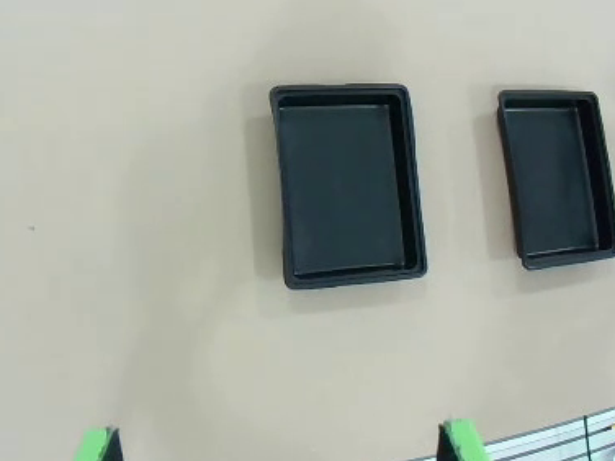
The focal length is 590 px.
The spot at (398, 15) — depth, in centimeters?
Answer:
60.1 centimeters
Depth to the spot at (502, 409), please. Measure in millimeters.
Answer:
597 millimeters
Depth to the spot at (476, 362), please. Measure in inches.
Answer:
23.4 inches
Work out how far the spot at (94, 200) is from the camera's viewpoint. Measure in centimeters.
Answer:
52.8 centimeters
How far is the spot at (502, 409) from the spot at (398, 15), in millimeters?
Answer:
439 millimeters
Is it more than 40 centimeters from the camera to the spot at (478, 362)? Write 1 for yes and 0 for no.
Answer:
1
